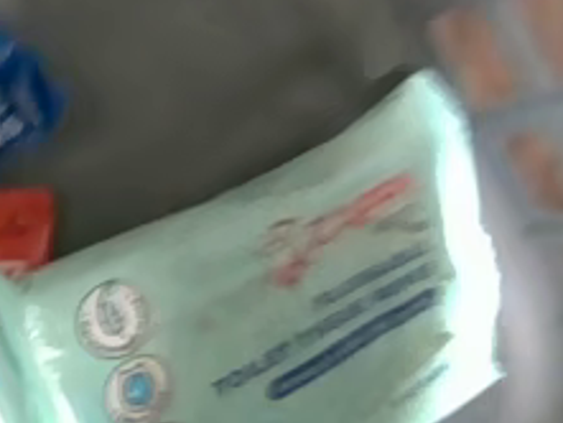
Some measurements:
Prompt: Tell me the distance from the viewpoint to point (44,207). Roughly is fine.
Response: Around 0.17 metres.

Prompt: I want to know how far point (261,194) is from point (42,210). Roughly is fine.
Response: Estimated: 0.05 metres.

Prompt: Checking: how far is point (281,312) from my camera right now? Roughly is fine.
Response: The depth is 0.17 metres.

Prompt: Distance of point (261,194) from the lens? Roughly is fine.
Response: Maybe 0.18 metres.

Prompt: So is point (42,210) further from the camera than 0.07 metres, would you say?
Response: yes

Prompt: dist point (373,87) to point (44,207)? Roughly is fine.
Response: Estimated: 0.09 metres.

